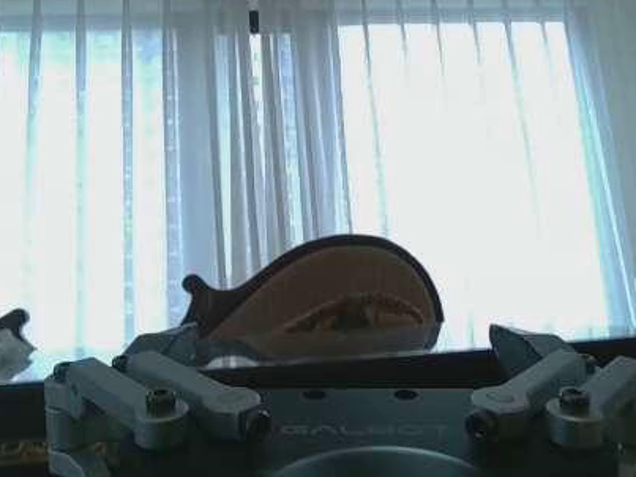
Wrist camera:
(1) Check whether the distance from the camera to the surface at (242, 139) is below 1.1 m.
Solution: nope
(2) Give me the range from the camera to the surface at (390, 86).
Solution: ~2.71 m
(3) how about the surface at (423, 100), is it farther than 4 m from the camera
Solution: nope
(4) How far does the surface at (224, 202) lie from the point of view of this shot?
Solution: ~2.56 m
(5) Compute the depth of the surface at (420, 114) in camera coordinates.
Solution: ~2.71 m
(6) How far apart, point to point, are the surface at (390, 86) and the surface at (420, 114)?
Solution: ~0.18 m
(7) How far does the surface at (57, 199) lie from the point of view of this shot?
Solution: ~2.48 m
